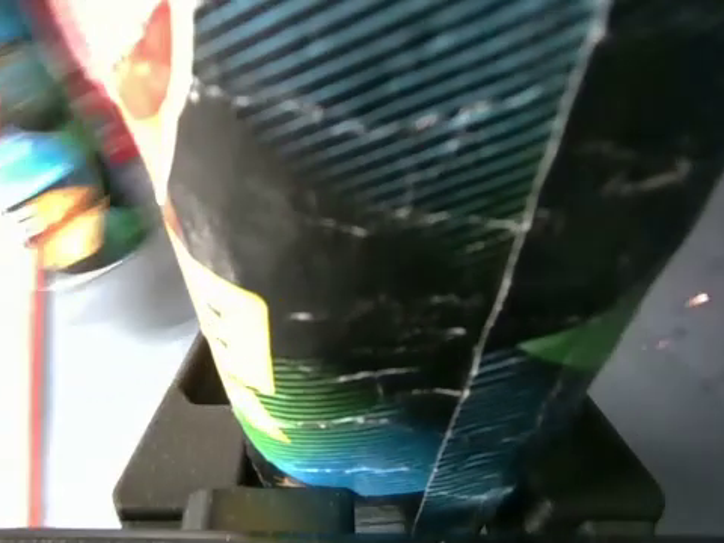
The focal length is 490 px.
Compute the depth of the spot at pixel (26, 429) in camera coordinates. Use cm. 25.1 centimeters, roughly.
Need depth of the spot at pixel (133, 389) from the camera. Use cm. I'd estimate 26.7 centimeters.
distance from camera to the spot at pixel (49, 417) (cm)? I'd say 25.5 centimeters.
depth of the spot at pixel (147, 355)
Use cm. About 28.2 centimeters.
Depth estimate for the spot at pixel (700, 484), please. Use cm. Around 22.5 centimeters.
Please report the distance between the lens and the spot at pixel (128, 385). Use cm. 26.9 centimeters from the camera.
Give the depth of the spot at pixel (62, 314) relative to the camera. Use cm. Somewhere near 30.1 centimeters.
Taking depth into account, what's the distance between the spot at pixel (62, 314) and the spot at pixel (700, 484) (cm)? 34.9 centimeters
